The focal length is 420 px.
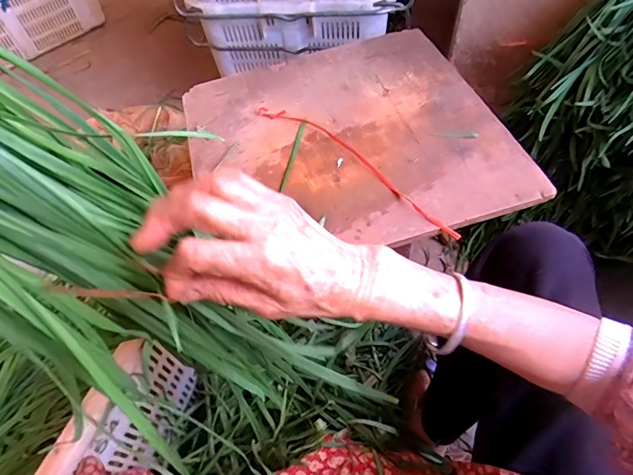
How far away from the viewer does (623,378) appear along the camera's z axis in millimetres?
279

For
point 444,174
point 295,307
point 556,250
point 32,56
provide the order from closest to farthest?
point 295,307 → point 556,250 → point 444,174 → point 32,56

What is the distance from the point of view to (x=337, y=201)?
547 millimetres

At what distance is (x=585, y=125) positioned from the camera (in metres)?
0.685

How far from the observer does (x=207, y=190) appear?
0.813 ft

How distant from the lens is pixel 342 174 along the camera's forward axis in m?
0.578

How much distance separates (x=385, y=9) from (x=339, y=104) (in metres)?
0.445

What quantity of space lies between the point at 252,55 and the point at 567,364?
1.026 m

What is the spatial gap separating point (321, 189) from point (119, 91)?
1206 millimetres

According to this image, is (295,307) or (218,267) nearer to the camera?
(218,267)

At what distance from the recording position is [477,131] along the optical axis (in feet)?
1.953

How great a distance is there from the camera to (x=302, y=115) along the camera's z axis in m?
0.663

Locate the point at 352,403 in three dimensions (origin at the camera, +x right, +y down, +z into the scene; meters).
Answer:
(0.053, 0.247, 0.619)

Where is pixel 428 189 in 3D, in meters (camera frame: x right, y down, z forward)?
(0.147, -0.064, 0.549)

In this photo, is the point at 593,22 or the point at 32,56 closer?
the point at 593,22

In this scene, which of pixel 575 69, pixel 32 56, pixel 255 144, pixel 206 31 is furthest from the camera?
pixel 32 56

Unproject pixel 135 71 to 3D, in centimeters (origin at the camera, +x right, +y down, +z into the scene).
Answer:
(-65.3, -59.9, 150.9)

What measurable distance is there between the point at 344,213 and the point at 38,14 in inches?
68.15

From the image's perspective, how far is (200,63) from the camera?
4.800 ft

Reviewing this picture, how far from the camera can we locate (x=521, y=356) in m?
0.293

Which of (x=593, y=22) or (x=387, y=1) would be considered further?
(x=387, y=1)

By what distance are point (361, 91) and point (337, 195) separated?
0.240 meters

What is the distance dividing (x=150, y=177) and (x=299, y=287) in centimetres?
14.0
